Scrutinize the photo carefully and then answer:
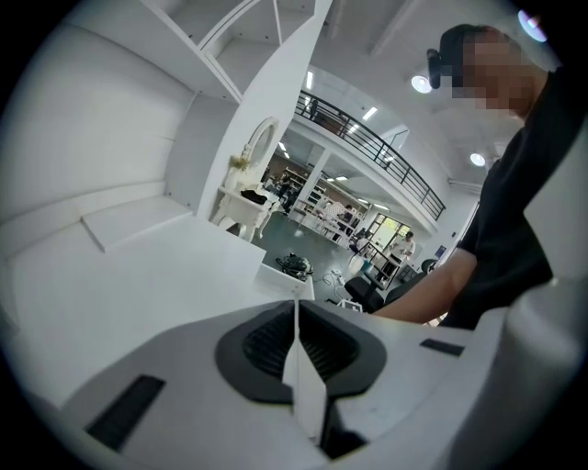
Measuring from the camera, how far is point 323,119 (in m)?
3.241

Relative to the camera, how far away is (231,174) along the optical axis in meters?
1.077

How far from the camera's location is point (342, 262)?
351.2 cm

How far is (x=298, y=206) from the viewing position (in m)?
3.980

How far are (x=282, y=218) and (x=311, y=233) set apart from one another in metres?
1.018

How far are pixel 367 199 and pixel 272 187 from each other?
3.735 m

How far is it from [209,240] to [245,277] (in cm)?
20.9

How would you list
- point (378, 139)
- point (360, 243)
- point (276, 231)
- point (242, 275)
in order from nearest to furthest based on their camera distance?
point (242, 275)
point (276, 231)
point (378, 139)
point (360, 243)

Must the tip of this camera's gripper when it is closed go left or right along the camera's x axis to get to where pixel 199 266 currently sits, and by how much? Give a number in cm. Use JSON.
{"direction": "left", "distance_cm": 28.7}

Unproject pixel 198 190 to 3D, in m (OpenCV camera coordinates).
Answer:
(-0.408, -0.195, 0.506)

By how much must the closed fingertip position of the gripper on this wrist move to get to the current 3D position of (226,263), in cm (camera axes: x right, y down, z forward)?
(-23.4, 4.0, 31.7)

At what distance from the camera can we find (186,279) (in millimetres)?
297

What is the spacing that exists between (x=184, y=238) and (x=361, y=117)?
6.052m

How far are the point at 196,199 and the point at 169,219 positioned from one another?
0.509 ft

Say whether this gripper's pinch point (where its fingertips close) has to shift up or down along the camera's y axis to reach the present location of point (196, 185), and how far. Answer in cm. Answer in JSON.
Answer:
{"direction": "up", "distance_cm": 26.8}

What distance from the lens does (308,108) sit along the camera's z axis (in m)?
3.156

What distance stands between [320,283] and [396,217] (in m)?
5.067

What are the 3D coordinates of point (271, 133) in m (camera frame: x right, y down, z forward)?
(-0.264, -1.178, 1.362)

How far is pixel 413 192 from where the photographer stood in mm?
3807

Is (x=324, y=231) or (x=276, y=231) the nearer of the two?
(x=276, y=231)

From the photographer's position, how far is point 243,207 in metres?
1.149

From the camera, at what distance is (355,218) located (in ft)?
15.736

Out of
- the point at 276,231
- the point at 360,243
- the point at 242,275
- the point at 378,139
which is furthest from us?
the point at 360,243

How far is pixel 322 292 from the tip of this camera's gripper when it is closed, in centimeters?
216.8

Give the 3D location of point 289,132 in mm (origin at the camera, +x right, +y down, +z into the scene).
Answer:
(-141, -3122, 3596)

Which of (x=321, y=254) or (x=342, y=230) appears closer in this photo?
(x=321, y=254)

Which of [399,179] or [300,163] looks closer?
[399,179]
